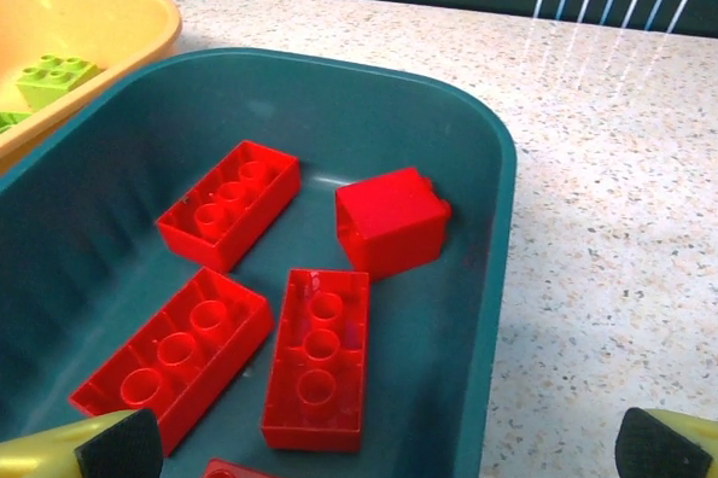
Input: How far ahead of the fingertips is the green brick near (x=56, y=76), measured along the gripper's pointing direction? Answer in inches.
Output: 8.8 in.
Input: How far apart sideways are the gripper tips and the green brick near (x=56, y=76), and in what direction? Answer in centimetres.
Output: 19.2 cm to the left, more or less.
